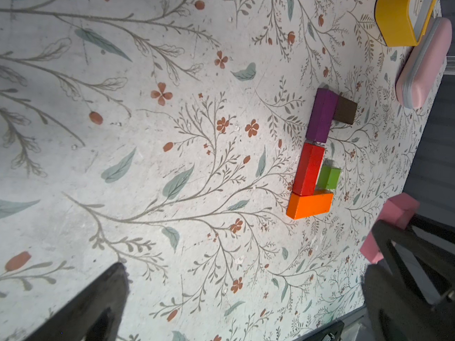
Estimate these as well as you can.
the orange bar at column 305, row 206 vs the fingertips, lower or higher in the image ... higher
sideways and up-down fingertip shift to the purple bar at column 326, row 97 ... right 0.09 meters / up 0.01 meters
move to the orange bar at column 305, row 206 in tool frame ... right 0.07 meters / down 0.12 meters / forward 0.17 meters
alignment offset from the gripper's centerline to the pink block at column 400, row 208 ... right 0.11 meters / down 0.03 meters
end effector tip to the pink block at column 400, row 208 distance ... 0.14 meters
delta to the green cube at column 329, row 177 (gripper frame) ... right 0.11 meters / down 0.10 meters / forward 0.21 meters
